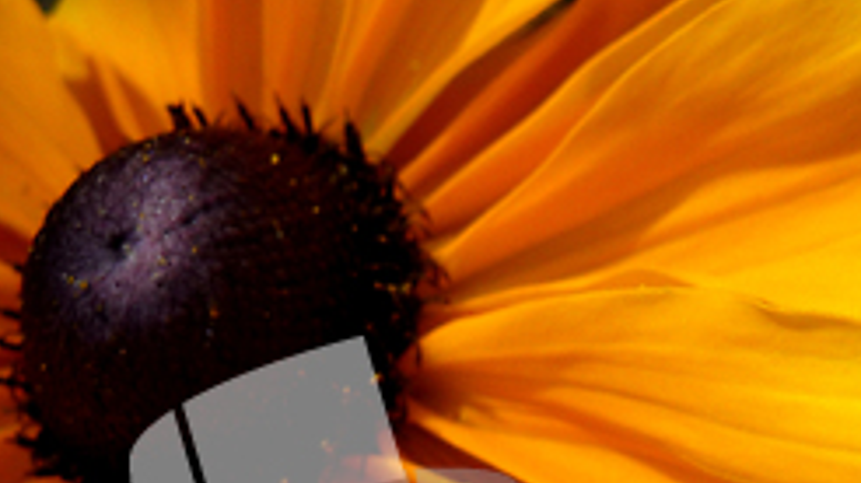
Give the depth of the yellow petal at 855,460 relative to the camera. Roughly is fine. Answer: About 0.09 m from the camera.
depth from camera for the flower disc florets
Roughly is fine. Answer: It's 0.10 m away.
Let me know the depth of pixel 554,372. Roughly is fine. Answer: It's about 0.10 m away.
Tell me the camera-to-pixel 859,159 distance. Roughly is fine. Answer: 0.09 m, roughly.
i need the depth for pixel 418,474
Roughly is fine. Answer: Somewhere near 0.10 m.
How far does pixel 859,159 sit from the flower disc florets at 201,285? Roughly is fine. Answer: Around 0.03 m, point to point.
